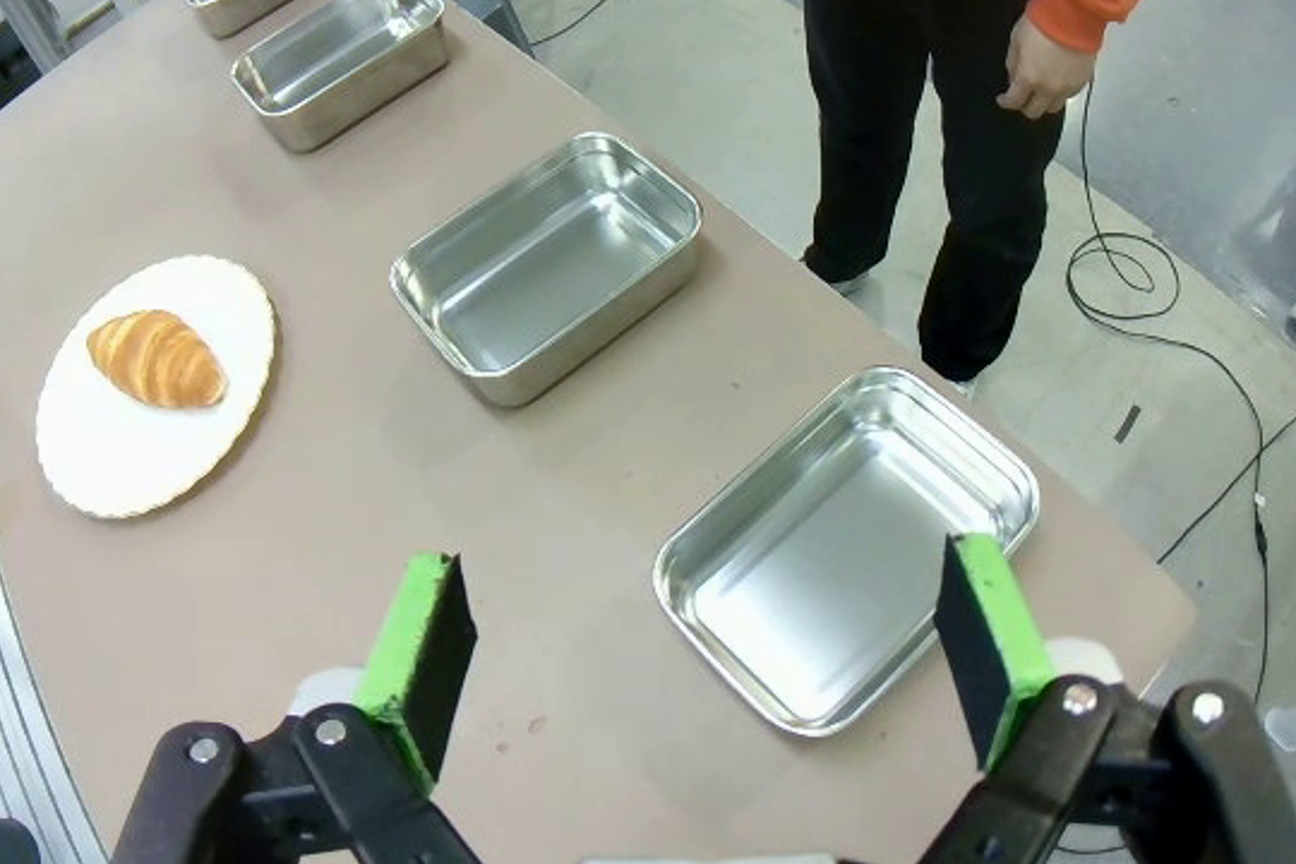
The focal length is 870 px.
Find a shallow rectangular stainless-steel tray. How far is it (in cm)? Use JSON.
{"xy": [805, 579], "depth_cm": 45.3}
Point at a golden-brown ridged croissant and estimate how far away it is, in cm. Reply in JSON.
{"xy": [147, 351], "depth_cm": 54.6}
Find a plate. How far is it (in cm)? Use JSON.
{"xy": [121, 454], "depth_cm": 53.3}
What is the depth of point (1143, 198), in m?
1.613
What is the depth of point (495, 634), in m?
0.453
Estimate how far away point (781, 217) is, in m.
1.705
